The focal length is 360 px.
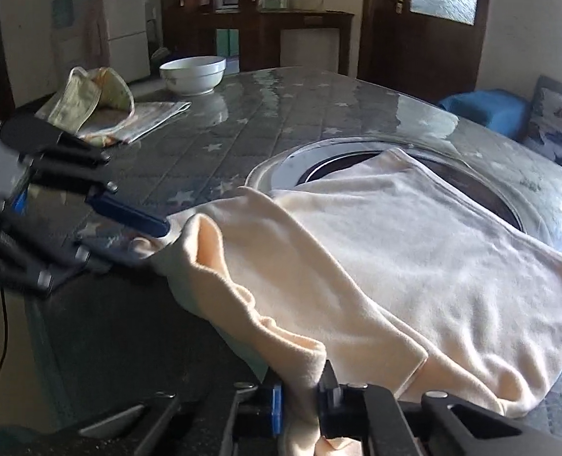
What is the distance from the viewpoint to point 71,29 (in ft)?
10.880

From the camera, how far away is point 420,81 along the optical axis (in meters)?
2.164

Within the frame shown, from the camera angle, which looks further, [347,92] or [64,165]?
[347,92]

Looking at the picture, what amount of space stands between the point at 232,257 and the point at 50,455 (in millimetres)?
208

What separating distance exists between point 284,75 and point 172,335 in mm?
705

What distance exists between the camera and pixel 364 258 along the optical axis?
10.55 inches

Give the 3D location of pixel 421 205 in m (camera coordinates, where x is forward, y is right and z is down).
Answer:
(0.335, 0.136, -0.025)

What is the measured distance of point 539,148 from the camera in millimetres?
1253

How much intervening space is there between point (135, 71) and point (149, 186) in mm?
4147

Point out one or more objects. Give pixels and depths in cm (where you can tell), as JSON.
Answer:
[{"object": "counter", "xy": [250, 129], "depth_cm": 49.5}, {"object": "round inset burner ring", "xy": [299, 166]}, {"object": "white bowl", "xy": [193, 74], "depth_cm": 62.2}]

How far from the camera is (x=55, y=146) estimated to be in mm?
215

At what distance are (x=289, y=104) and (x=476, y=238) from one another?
0.399m

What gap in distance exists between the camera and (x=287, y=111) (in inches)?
22.11

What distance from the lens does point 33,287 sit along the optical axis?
0.163 m

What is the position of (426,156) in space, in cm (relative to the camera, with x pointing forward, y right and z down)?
(44.0, 18.6, -9.8)

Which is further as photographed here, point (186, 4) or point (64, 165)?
point (186, 4)

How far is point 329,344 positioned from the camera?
0.194 m

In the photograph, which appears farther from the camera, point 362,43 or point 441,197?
point 362,43
